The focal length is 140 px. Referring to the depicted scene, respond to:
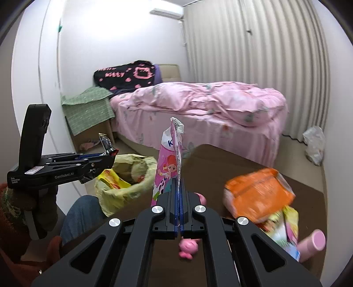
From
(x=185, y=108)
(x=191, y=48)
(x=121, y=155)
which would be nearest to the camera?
(x=121, y=155)

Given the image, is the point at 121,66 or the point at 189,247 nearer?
the point at 189,247

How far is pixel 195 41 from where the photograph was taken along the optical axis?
218.0 cm

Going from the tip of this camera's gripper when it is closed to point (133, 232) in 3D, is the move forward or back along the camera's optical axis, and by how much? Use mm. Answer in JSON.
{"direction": "back", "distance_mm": 72}

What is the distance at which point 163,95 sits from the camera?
30.16 inches

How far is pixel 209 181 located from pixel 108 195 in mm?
292

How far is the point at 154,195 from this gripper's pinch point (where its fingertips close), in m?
0.031

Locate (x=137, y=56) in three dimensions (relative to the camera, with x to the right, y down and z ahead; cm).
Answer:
(-67.5, -155.9, 187.3)

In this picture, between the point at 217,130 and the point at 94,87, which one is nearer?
the point at 217,130

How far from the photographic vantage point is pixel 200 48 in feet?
7.167

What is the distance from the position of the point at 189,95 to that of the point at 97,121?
1301 mm

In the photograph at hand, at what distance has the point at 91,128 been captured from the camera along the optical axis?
171.4 centimetres

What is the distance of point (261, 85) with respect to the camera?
1719 mm

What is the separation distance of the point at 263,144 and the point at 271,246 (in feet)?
1.767

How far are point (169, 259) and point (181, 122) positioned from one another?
667 mm

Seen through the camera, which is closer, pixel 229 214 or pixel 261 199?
pixel 261 199

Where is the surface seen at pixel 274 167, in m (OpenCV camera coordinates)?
(0.976, 0.193, 1.111)

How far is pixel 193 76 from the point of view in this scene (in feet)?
8.658

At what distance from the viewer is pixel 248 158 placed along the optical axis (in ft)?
1.700

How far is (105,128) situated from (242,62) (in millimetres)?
2467

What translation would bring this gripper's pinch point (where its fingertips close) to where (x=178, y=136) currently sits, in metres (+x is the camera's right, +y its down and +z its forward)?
(0.000, -0.049, 0.014)

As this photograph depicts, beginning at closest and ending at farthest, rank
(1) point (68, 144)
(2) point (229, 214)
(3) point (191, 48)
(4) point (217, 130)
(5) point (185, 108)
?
(2) point (229, 214) → (4) point (217, 130) → (5) point (185, 108) → (1) point (68, 144) → (3) point (191, 48)

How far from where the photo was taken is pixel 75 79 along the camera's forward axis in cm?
136.0

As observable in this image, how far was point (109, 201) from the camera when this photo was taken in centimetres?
34.7

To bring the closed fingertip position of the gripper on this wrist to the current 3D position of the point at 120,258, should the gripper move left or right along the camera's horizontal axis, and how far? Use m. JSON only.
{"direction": "left", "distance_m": 0.031}

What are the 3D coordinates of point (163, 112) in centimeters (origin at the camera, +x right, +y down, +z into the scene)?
(-8.8, -22.6, 84.8)

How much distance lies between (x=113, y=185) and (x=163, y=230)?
1.394ft
